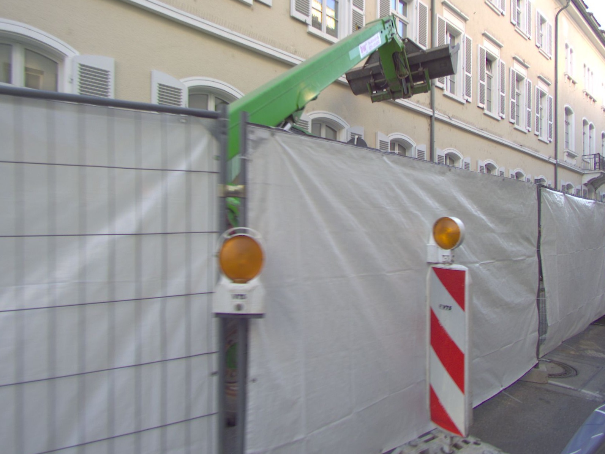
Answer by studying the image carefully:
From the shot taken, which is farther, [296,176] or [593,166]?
[593,166]

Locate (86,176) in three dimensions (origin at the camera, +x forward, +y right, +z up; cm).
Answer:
(156, -89, 20)

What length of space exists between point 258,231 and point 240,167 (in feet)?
1.15

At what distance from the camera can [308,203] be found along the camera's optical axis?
1.72 m

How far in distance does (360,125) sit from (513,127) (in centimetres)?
1599

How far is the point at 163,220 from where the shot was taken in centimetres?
155

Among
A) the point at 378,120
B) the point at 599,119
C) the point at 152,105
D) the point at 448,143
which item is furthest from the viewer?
the point at 599,119

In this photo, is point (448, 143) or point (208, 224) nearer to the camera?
point (208, 224)

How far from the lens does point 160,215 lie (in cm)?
156

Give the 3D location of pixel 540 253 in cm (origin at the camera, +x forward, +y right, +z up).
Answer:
(383, 242, -26)

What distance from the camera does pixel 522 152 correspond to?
15949 millimetres

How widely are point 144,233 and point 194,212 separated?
0.25 metres

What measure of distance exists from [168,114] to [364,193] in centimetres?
108

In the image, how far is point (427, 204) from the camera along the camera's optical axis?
8.48ft

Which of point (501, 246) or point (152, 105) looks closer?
point (152, 105)

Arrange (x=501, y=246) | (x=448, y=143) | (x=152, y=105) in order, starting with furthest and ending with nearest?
1. (x=448, y=143)
2. (x=501, y=246)
3. (x=152, y=105)

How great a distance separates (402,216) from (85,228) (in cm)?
175

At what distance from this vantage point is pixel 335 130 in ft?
5.94

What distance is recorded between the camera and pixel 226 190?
1756 mm

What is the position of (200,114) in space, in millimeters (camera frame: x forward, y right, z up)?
(1575, -426, 454)

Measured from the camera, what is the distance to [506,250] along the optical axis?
10.7 feet

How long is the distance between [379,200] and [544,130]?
20179 mm

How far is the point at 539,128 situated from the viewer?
1723 centimetres
